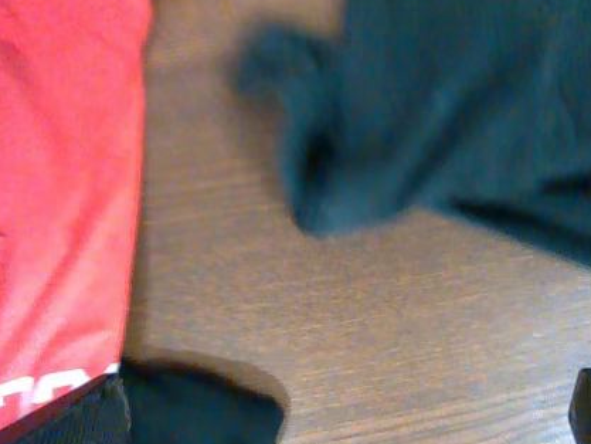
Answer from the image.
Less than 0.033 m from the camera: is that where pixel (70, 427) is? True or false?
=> False
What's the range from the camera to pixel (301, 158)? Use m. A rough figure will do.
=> 0.29 m
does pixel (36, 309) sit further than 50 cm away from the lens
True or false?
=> False
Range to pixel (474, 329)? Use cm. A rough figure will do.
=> 27 cm
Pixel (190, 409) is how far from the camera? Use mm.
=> 288 mm
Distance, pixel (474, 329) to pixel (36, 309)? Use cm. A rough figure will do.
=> 26 cm
